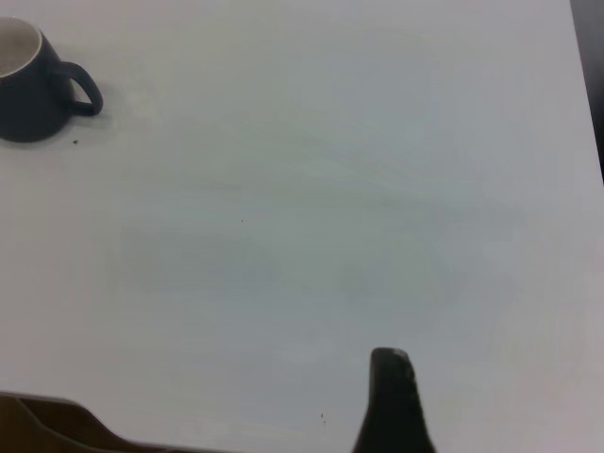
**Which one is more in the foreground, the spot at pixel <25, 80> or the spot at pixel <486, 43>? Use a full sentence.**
Checking the spot at pixel <25, 80> against the spot at pixel <486, 43>, the one with less depth is the spot at pixel <25, 80>.

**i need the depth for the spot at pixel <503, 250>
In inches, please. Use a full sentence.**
Measured from the camera, the spot at pixel <503, 250> is 20.4 inches away.

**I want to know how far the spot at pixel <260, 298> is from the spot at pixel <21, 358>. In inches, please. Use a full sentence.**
The direct distance between the spot at pixel <260, 298> and the spot at pixel <21, 358> works out to 7.7 inches.

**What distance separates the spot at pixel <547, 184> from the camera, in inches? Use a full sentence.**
The spot at pixel <547, 184> has a depth from the camera of 21.8 inches.

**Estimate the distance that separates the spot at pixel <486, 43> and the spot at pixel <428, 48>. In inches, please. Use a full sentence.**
The distance of the spot at pixel <486, 43> from the spot at pixel <428, 48> is about 2.6 inches.

